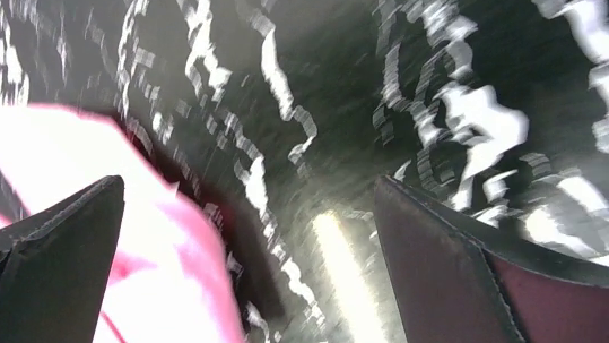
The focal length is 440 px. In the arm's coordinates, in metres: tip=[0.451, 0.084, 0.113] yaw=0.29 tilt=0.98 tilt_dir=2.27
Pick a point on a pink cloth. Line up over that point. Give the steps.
Pink cloth: at (168, 337)
Spot straight below the gripper: (345, 166)
Error right in the image ≈ -0.089 m
Error up in the image ≈ -0.096 m
Image right, in the arm's axes = (cos(yaw), sin(yaw)) = (cos(0.29), sin(0.29)) = (0.958, 0.286)
Image up, in the arm's axes = (-sin(yaw), cos(yaw)) = (-0.286, 0.958)
Move = error right · image right + error up · image up = -0.089 · (0.958, 0.286) + (-0.096) · (-0.286, 0.958) = (-0.058, -0.117) m
Target = tip + move = (0.451, 0.084) + (-0.058, -0.117) = (0.393, -0.033) m
Length of the move = √((-0.058)² + (-0.117)²) = 0.131 m
Lined up to begin with (within 0.02 m)? 0.131 ≥ 0.02, so no
